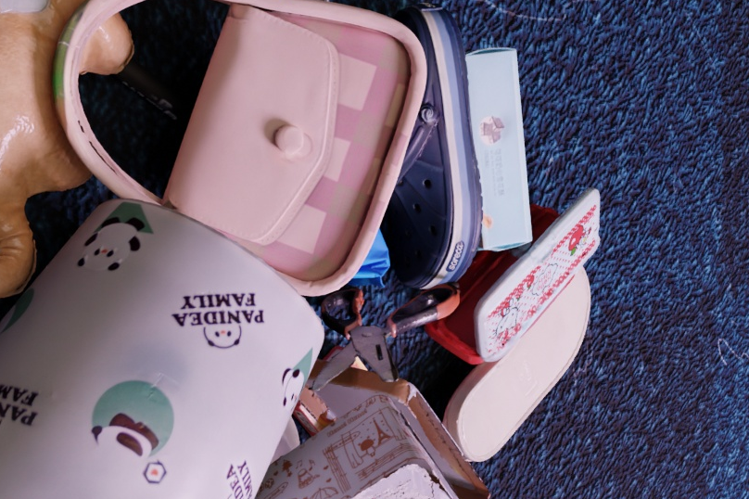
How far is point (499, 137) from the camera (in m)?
0.750
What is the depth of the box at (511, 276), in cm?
82.9
